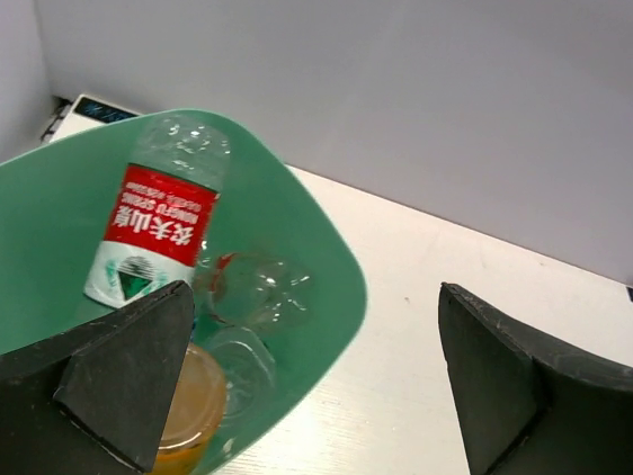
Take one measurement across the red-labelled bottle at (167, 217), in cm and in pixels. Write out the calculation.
Physical size ≈ 5.7 cm
Opposite edges: (116, 200), (206, 230)
Size in pixels = sqrt((206 - 116)^2 + (230 - 200)^2) = 95 px
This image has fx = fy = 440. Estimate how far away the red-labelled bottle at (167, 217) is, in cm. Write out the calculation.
Depth = focal length * physical size / size in pixels = 440 * 5.7 / 95 = 26.4 cm
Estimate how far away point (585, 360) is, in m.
0.081
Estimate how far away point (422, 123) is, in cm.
57.8
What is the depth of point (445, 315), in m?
0.139
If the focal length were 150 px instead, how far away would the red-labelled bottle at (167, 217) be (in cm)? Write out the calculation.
Depth = focal length * physical size / size in pixels = 150 * 5.7 / 95 = 9.0 cm
